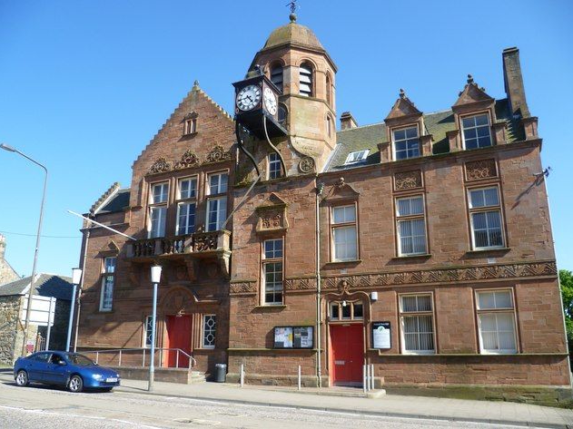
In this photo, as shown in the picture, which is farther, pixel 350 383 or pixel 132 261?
pixel 132 261

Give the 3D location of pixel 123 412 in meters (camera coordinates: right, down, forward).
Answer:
(-3.93, 4.78, 12.04)

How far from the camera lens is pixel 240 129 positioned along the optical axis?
24.6 m

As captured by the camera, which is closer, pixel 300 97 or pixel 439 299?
pixel 439 299

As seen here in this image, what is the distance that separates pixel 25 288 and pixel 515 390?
89.8 ft

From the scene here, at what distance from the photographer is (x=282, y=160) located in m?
23.2

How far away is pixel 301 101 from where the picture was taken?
976 inches

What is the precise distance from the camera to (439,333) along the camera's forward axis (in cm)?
1856

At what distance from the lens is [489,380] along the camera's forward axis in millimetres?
17447

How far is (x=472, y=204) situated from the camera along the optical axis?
19.5 metres

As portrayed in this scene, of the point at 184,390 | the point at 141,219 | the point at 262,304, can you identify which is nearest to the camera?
the point at 184,390

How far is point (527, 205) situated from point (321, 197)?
26.8 feet

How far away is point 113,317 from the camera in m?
25.7

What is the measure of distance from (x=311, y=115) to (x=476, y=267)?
10.9 meters

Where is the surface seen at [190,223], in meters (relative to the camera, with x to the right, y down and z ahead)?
(-4.89, 0.46, 25.33)

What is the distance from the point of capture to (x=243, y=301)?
22.2 meters

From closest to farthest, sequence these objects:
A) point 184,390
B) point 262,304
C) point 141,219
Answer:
point 184,390, point 262,304, point 141,219

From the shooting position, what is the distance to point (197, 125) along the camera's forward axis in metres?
26.5

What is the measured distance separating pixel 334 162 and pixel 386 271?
6.23 meters

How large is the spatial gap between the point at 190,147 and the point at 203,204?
11.3ft

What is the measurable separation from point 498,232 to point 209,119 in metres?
15.3

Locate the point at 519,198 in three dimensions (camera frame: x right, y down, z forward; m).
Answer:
(8.69, -0.61, 18.56)
